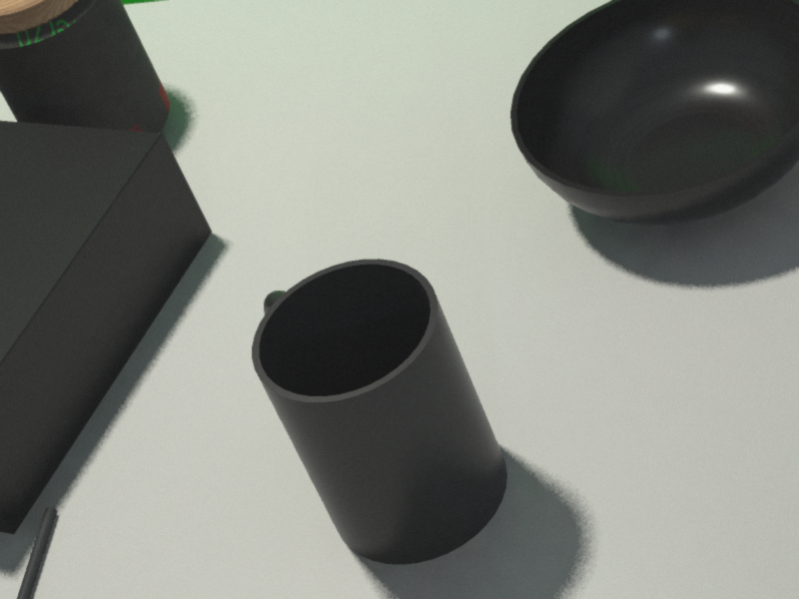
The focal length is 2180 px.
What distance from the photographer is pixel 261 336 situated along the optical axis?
0.858m

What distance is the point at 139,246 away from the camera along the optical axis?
1025 mm

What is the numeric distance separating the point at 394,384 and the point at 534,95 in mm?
239

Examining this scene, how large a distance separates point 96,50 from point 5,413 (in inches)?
8.73

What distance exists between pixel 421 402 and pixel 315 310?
73 mm

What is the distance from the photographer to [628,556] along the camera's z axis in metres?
0.855

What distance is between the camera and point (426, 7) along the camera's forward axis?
3.789 feet

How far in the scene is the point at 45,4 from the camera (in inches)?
41.91

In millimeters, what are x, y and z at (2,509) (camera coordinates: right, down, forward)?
(-174, 92, 959)

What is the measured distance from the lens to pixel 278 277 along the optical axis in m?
1.037

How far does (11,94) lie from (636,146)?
1.052 feet

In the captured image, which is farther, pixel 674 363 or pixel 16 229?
pixel 16 229

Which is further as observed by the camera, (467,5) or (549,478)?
(467,5)

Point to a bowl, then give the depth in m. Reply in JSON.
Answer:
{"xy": [663, 107], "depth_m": 1.031}

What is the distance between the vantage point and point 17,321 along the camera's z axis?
964mm

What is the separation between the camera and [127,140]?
40.77 inches

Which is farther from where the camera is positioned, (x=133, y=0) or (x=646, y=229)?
(x=133, y=0)

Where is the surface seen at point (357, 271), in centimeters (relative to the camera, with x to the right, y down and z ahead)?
(-1.7, -1.1, 87.3)
